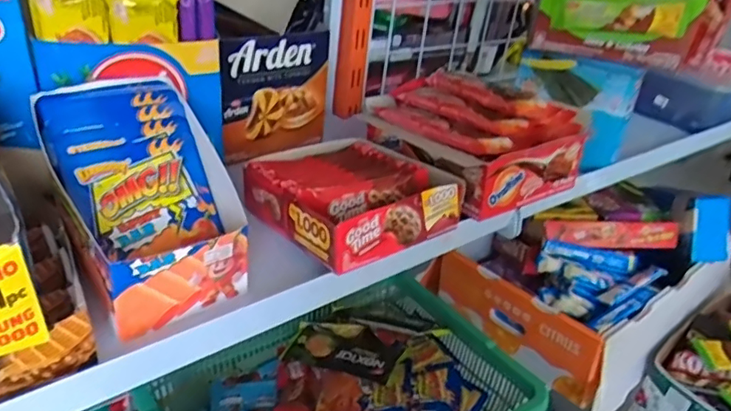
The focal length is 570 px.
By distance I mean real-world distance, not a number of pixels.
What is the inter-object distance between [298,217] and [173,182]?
97 millimetres

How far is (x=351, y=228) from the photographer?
41.9cm

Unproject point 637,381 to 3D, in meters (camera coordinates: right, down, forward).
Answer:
(0.429, 0.278, 0.893)

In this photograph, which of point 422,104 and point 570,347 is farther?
point 570,347

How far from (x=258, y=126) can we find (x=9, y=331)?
1.137ft

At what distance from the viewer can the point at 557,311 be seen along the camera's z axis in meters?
0.843

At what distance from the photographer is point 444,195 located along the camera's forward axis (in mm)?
477

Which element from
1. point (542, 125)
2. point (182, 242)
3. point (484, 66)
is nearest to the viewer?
point (182, 242)

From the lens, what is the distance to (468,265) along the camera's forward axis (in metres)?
0.939

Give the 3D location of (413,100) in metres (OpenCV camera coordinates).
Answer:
(0.051, -0.110, 0.595)

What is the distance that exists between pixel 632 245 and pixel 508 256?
0.217 m

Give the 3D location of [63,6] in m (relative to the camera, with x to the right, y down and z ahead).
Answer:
(-0.214, -0.141, 0.401)

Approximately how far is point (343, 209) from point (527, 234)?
589 mm

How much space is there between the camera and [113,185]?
15.85 inches

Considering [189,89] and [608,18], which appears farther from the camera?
[608,18]

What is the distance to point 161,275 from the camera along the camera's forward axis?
0.361 metres

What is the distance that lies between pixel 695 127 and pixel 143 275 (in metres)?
0.819

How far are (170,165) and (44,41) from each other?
0.125 metres

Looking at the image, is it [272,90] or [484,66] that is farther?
[484,66]

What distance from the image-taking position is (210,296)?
0.396 meters

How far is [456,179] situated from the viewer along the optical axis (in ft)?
1.597

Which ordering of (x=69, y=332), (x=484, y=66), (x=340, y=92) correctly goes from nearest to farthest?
(x=69, y=332) < (x=340, y=92) < (x=484, y=66)

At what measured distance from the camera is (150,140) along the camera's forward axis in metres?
0.422
